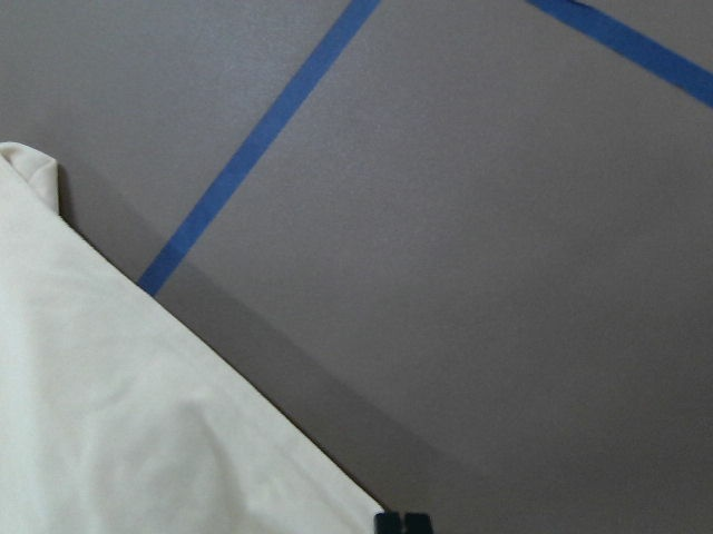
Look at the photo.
Determine whether the spot at (275, 382) is positioned at a distance of less than 30 centimetres from the camera.
Answer: yes
For the log: distance between the spot at (494, 227) and the spot at (255, 293)?
Answer: around 9.2 centimetres
Checking: how far is the spot at (255, 293) from my camera right now?
Answer: around 19.8 centimetres
Are the camera and the spot at (602, 515) separated by more than 39 centimetres?
Answer: no
Checking: how far is the spot at (211, 322) from my camera right now?
Answer: around 20.0 centimetres
how far away is the spot at (211, 322) from the spot at (275, 382)
Answer: around 3.5 centimetres
How far is the spot at (602, 515) from the spot at (468, 361)?
Answer: around 6.2 centimetres
In this picture, how far from the camera is the spot at (494, 227)?
Answer: around 18.0 centimetres
